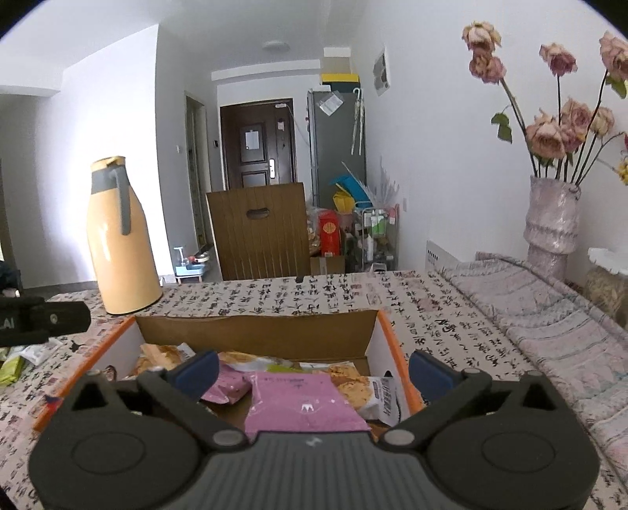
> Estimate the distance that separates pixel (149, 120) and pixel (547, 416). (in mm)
Straight line: 3024 millimetres.
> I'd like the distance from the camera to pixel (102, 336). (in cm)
It's about 41.9 centimetres away.
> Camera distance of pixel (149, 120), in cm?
Maybe 208.6 centimetres.
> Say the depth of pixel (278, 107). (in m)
4.077 metres or so.
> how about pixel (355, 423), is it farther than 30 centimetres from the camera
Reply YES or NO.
NO
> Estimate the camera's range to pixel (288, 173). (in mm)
About 4539 millimetres.
